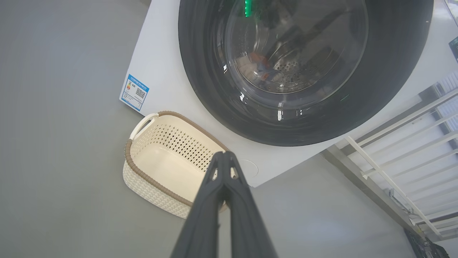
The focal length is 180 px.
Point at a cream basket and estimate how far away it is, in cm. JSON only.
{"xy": [172, 148], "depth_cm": 57.0}
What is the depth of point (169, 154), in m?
0.570
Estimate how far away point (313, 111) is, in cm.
42.5
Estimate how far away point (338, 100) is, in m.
0.394
